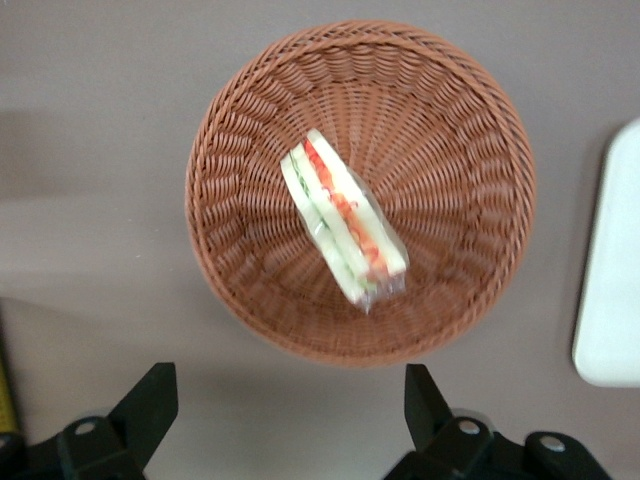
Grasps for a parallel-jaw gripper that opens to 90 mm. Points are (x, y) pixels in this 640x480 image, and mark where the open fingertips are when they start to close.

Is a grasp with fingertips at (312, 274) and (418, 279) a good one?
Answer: Yes

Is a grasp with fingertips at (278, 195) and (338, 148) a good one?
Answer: No

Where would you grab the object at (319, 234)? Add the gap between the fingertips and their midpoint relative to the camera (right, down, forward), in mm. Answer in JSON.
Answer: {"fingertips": [[322, 264], [388, 212]], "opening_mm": 63, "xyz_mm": [24, -4, 288]}

